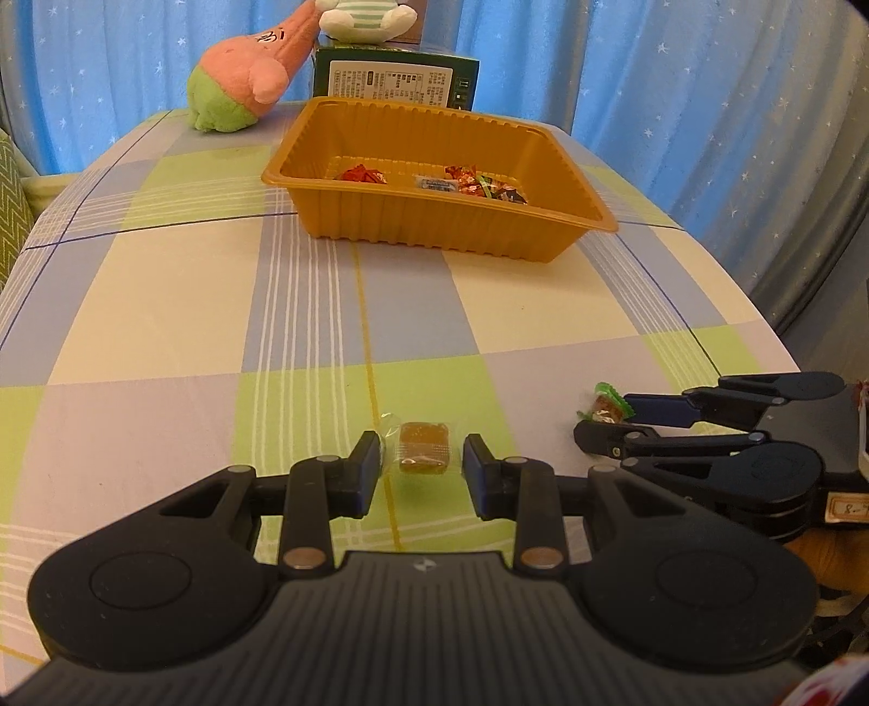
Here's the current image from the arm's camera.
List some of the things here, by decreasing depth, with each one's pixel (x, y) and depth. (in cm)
- dark green box: [422, 74], 41.7 cm
- pink green plush toy: [237, 80], 39.8 cm
- orange plastic basket: [348, 168], 39.6 cm
- white striped plush toy: [345, 21], 35.5 cm
- red wrapped candy: [359, 174], 32.6 cm

